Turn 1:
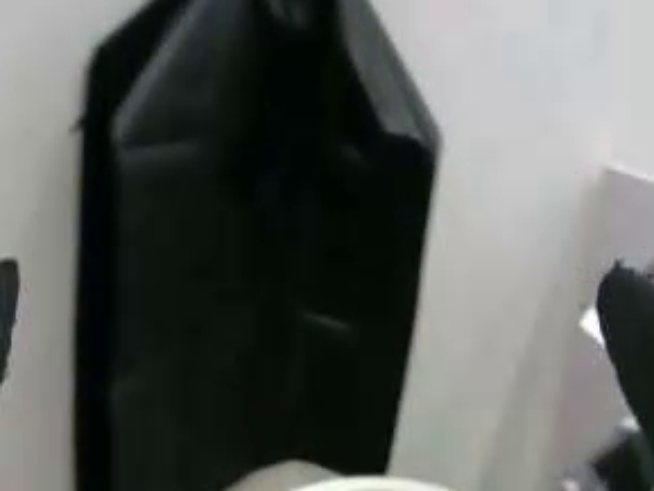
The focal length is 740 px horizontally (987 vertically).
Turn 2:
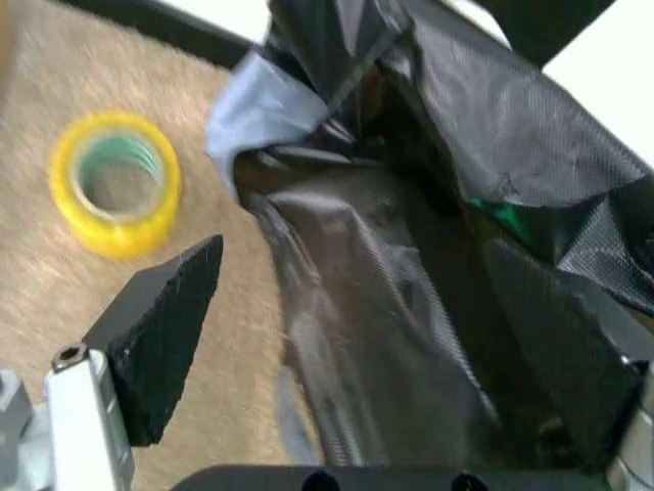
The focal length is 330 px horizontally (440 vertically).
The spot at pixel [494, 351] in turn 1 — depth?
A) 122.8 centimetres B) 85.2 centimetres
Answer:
B)
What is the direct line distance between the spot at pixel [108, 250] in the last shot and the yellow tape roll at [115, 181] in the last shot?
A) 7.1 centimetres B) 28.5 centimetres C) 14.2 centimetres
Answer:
A)
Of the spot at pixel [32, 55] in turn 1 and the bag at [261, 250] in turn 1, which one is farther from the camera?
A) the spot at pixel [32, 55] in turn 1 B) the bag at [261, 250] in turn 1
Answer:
B)
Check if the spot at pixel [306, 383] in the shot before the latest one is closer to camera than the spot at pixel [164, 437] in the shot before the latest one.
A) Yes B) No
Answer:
B)
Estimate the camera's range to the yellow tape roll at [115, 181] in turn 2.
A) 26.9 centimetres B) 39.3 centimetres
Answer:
B)
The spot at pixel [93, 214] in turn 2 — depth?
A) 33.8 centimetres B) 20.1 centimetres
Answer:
A)
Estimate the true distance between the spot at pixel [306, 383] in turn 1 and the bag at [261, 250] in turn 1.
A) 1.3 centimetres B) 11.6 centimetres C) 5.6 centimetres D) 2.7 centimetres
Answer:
B)
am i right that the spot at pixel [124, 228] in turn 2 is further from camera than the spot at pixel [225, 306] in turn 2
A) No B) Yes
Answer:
A)
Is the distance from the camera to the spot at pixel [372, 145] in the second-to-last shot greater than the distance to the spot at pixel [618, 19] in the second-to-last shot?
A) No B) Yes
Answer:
A)
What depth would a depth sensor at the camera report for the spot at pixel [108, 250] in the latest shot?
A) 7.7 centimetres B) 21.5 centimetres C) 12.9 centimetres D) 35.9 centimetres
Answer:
D)
